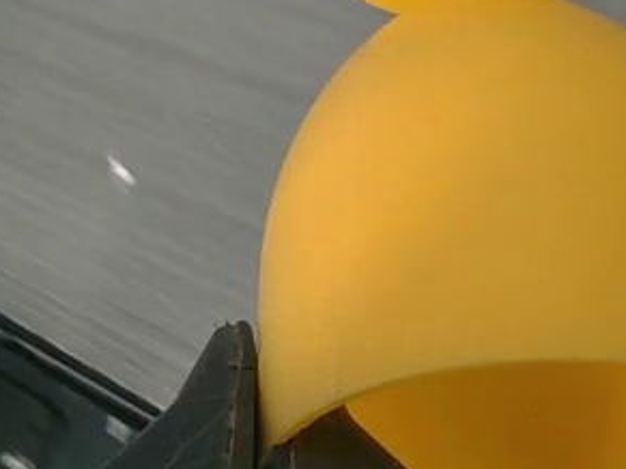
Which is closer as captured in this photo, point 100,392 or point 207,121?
point 207,121

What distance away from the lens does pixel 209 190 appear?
1.435ft

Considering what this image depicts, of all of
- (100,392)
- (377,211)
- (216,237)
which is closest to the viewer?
(377,211)

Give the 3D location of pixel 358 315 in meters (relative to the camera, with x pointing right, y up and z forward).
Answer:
(0.005, -0.009, 0.103)

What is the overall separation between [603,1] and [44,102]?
0.928 feet

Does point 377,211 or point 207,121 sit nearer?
point 377,211

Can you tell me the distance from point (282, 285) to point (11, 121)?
0.414 m

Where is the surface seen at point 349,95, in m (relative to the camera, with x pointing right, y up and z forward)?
(0.005, 0.020, 0.134)

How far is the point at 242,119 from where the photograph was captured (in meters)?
0.428

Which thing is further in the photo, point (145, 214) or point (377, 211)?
point (145, 214)

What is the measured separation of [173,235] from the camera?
0.448 m

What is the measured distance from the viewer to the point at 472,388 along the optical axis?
6.22 inches

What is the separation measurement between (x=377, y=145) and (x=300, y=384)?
0.112 feet

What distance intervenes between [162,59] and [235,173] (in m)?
0.070

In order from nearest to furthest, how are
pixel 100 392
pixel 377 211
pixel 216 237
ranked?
pixel 377 211, pixel 216 237, pixel 100 392

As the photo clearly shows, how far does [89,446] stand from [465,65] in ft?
1.296

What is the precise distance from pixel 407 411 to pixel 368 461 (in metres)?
0.064

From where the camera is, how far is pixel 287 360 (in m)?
0.109

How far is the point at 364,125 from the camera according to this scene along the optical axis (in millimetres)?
125

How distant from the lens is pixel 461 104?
0.387ft

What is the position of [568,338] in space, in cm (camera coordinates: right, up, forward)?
(2.5, -1.0, 9.1)

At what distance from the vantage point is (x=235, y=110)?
1.409ft

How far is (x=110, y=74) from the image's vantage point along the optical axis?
18.25 inches
